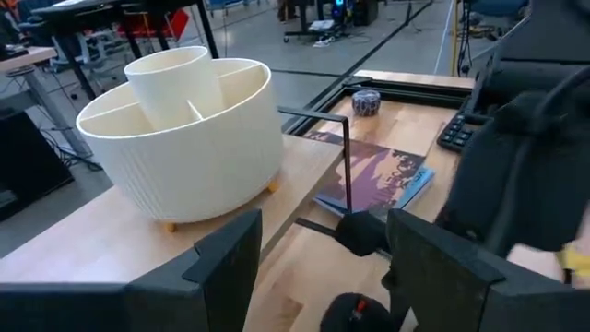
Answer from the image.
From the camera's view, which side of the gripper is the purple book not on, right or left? Left.
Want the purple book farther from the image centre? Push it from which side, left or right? Left.
